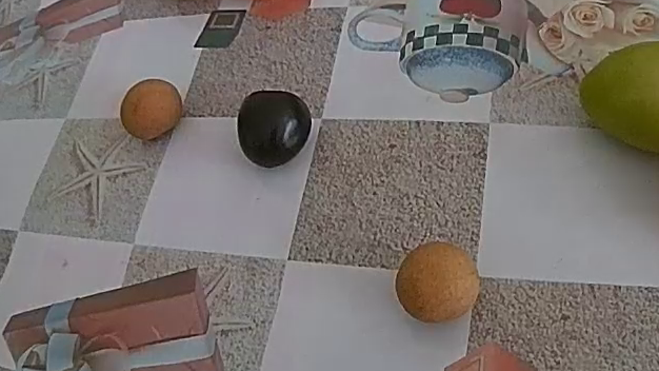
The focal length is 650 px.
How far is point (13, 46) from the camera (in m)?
0.335
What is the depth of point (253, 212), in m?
0.242
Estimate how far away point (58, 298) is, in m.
0.243
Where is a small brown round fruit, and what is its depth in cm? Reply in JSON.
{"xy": [435, 279], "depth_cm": 19.0}
